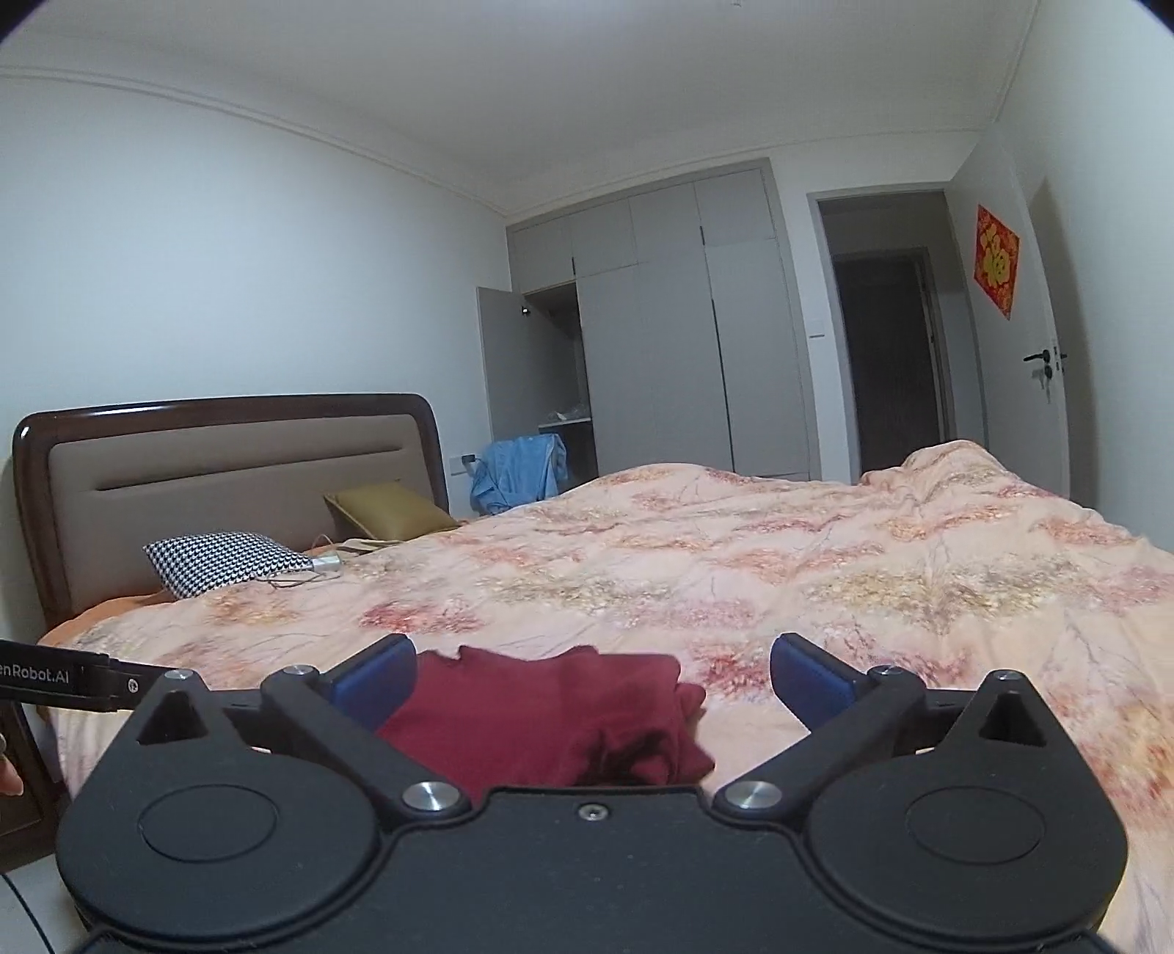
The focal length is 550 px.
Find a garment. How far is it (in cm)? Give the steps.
Location: (515, 472)
Edges: (472, 483), (565, 464)
Span in the image = √((565 − 472)² + (483 − 464)²) = 95 px
Real span ≈ 54.3 cm
Depth = focal length × real span ÷ span in the image = 550 × 54.3 ÷ 95 = 314.4 cm
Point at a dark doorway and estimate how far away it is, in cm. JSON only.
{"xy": [882, 289], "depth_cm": 371.0}
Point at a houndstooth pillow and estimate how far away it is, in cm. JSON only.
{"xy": [197, 564], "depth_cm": 112.4}
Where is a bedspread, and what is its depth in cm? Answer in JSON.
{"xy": [943, 568], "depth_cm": 60.8}
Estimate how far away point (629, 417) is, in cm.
326.3
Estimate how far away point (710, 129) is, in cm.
271.1
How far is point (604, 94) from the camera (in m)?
2.33
